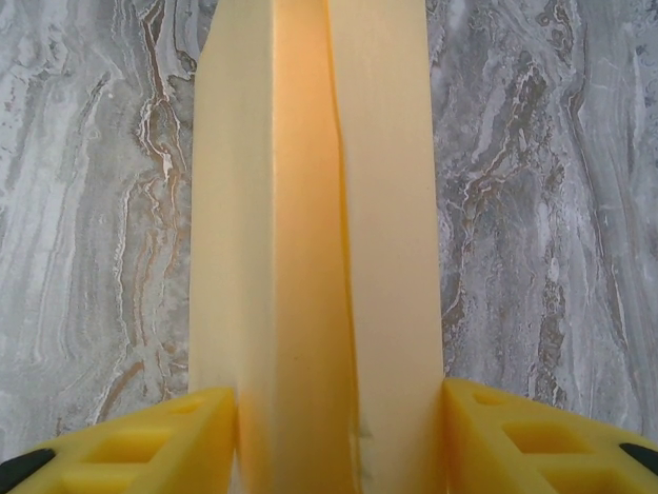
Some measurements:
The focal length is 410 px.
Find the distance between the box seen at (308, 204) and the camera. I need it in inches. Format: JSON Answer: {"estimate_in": 2.9}
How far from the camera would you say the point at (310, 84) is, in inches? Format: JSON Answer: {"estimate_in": 3.0}
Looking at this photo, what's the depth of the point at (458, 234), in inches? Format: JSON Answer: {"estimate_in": 9.6}
